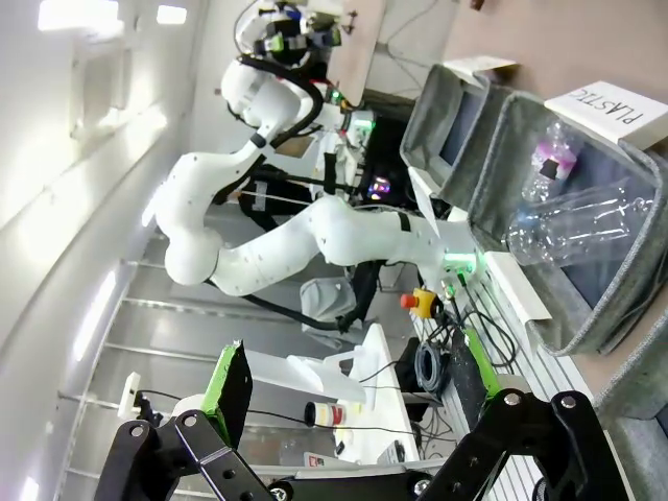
- If you stretched a string from point <126, 367> straight to point <468, 88>, how long would it be?
- 3137 mm.
- Tell me how far it is between point <93, 198> and point <472, 29>.
- 2698 mm.
- I'd like the distance from the camera to point <93, 198>.
- 2373 mm.
- If I drew a straight line from point <485, 52> to point <45, 280>, how long would it be?
- 2586 mm.
- Which is nearer to the camera, would you say: point <485, 52> or point <45, 280>?
- Point <485, 52>.
- please estimate depth for point <472, 29>
- 687 mm.
- Let me know the depth of point <126, 367>.
- 2717 mm.
- Please tell me the depth of point <468, 88> as seen from the camera.
- 662 mm.
